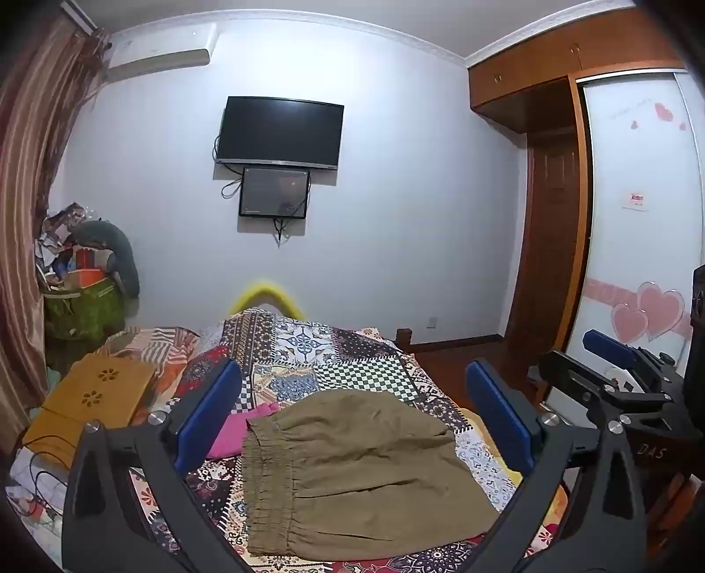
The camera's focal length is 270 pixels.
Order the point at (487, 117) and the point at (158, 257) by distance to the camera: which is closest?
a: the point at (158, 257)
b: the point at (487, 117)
a
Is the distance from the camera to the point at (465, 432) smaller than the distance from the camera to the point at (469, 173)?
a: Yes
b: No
a
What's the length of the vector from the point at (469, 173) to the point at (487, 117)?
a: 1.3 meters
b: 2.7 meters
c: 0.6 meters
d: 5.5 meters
c
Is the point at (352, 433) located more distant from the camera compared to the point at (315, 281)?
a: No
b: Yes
a
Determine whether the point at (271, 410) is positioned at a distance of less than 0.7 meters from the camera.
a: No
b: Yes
b
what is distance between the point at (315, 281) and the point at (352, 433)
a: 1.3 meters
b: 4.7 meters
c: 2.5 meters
a
